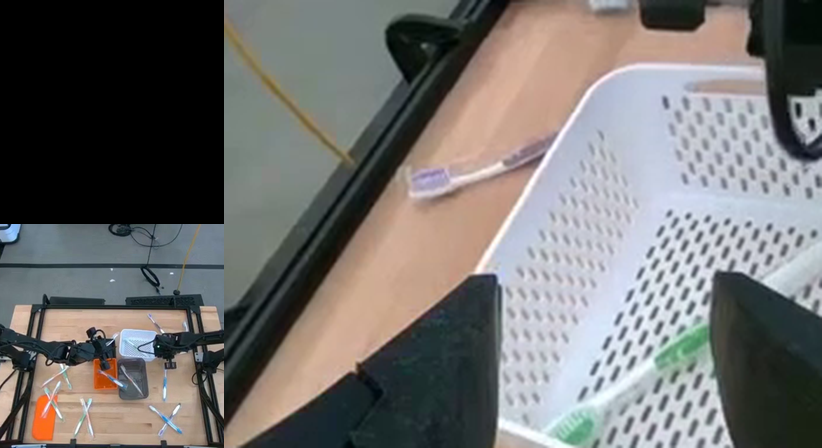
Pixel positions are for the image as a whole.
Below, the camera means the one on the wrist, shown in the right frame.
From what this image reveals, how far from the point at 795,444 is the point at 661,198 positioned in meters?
0.315

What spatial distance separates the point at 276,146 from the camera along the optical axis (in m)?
2.266

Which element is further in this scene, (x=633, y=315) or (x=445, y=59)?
(x=445, y=59)

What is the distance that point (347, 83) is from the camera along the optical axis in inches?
92.68

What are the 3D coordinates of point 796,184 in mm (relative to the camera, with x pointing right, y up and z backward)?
(127, 19, -351)

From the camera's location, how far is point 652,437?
1.073ft

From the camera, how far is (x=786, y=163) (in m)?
0.349

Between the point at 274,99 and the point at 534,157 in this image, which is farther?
the point at 274,99

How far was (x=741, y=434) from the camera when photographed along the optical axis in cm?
9.5

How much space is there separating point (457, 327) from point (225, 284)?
1.964 metres

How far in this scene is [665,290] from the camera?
0.374 metres

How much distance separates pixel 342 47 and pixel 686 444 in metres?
2.400

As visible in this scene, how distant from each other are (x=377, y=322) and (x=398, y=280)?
30 mm

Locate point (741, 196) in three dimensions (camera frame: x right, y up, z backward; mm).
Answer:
(106, 14, -370)

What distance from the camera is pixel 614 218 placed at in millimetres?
385

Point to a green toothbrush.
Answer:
[694, 341]

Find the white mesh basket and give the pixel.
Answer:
(631,160)

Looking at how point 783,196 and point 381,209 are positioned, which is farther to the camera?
point 381,209

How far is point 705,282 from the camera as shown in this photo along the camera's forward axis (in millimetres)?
367
